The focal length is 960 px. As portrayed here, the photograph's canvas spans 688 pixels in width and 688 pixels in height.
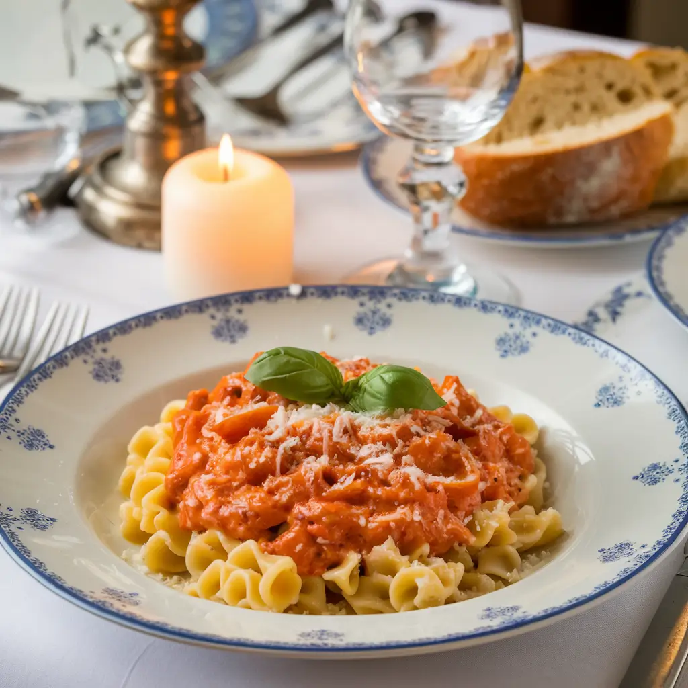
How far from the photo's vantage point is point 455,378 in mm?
1780

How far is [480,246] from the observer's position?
2783 millimetres

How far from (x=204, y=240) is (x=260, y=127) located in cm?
99

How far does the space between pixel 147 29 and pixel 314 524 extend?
1.76 metres

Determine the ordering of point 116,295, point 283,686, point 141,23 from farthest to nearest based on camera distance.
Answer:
point 141,23
point 116,295
point 283,686

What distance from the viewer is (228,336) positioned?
2.08 metres

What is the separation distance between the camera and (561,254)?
107 inches

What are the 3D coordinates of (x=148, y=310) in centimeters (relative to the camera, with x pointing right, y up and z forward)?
(-51, 9, 248)

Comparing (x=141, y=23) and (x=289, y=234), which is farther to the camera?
(x=141, y=23)

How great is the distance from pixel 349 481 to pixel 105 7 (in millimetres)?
2501

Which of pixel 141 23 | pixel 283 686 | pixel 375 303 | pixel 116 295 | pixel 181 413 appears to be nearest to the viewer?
pixel 283 686

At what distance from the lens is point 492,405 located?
6.58 feet

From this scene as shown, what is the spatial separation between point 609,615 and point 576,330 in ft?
2.31

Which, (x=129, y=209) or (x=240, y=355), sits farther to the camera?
(x=129, y=209)

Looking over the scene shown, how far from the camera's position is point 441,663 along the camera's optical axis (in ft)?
4.44

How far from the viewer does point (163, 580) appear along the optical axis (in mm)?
1539

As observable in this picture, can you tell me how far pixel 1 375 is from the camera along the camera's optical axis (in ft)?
6.77

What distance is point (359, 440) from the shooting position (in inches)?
63.1

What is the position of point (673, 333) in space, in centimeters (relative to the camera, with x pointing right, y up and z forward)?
(80, 3, 232)

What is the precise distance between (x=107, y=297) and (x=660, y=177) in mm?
1664

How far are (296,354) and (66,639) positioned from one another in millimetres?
587

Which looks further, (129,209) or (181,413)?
(129,209)

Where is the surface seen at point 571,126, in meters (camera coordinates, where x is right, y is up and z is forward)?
(0.70, 0.67, 2.95)
